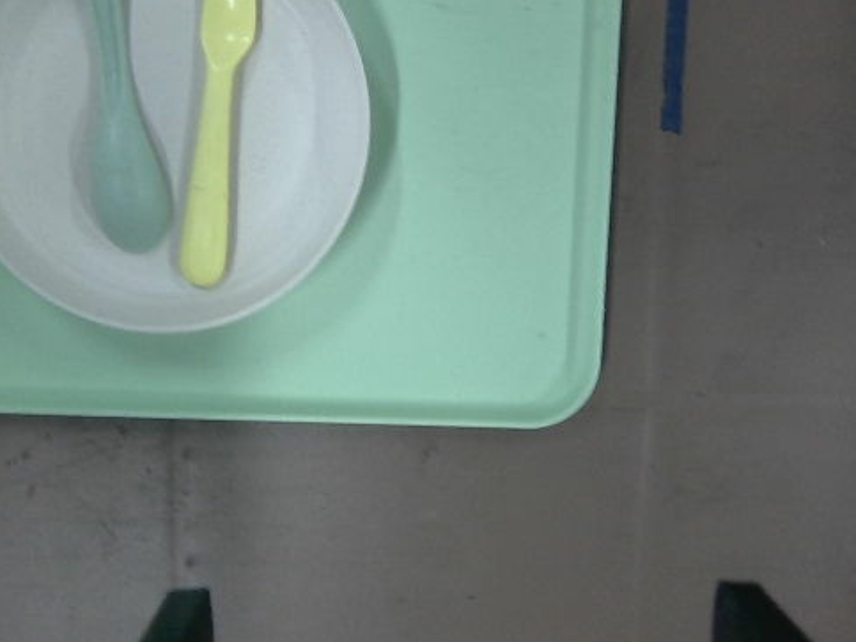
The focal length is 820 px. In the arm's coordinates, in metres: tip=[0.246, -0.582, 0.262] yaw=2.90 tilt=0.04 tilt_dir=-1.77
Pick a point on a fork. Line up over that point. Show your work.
Fork: pixel (229, 16)
Where the gripper would land: (423, 384)
Error right in the image ≈ -0.087 m
Error up in the image ≈ 0.179 m
Image right, in the arm's axes = (cos(yaw), sin(yaw)) = (cos(2.90), sin(2.90)) = (-0.971, 0.239)
Image up, in the arm's axes = (-sin(yaw), cos(yaw)) = (-0.239, -0.971)
Move = error right × image right + error up × image up = -0.087 × (-0.971, 0.239) + 0.179 × (-0.239, -0.971) = (0.042, -0.195) m
New position = tip + move = (0.246, -0.582) + (0.042, -0.195) = (0.288, -0.777) m
Length of the move = √(0.042² + (-0.195)²) = 0.199 m
Lined up already (within 0.02 m)? 0.199 ≥ 0.02, so no
